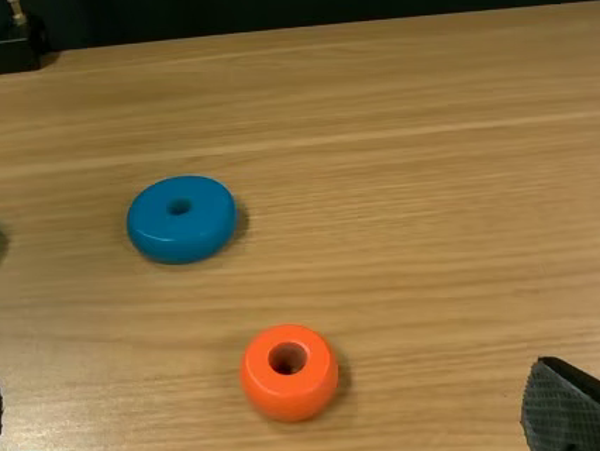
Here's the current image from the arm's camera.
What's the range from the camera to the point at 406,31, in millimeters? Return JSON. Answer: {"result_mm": 567}
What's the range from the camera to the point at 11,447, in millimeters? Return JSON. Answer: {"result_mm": 238}
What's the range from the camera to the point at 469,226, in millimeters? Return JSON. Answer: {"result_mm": 339}
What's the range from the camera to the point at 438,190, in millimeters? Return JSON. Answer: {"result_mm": 365}
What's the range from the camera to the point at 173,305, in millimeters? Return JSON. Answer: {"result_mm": 297}
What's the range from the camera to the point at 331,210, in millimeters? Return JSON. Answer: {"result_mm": 353}
